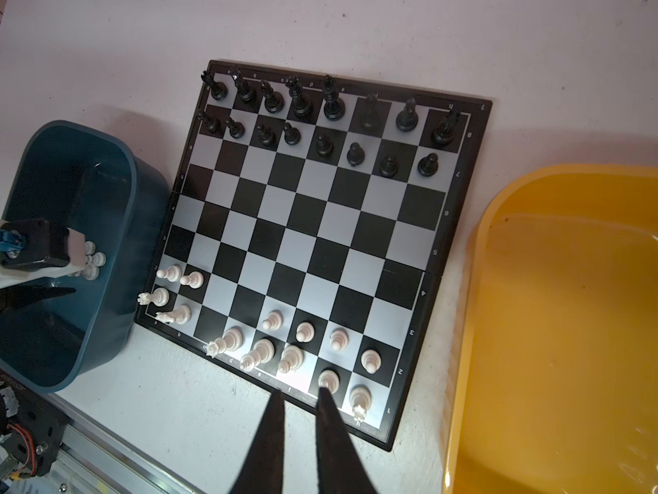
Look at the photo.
- Where should a text box go to avoid covering the yellow tray @ 578,371, left or right?
- Left
- Placing a thin print of this photo face up on a lightbox and looking down, which side would the yellow tray @ 578,371 appear on: left or right?
- Right
